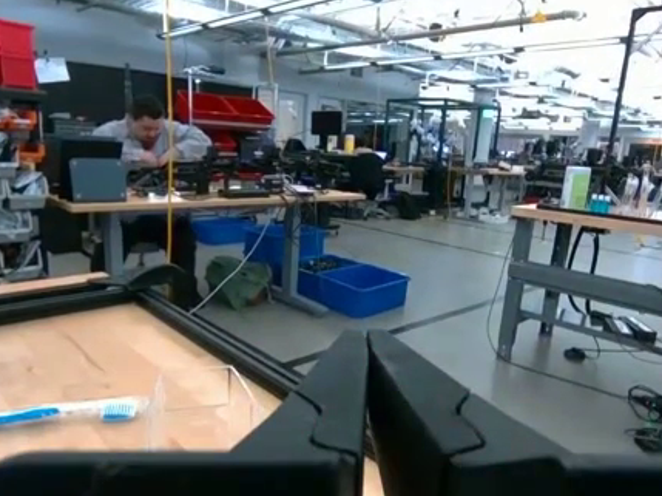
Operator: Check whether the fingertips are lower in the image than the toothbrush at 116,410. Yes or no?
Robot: No.
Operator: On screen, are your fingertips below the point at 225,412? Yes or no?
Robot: No.
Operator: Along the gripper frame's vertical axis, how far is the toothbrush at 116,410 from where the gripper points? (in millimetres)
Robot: For the arm to point straight at the toothbrush at 116,410, its up/down shift in the gripper's own frame is 219 millimetres down.
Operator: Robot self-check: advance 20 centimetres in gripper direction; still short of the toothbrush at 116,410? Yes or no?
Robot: yes
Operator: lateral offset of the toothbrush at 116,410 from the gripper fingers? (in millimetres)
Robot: Measured sideways from the fingers, the position of the toothbrush at 116,410 is 186 millimetres left.
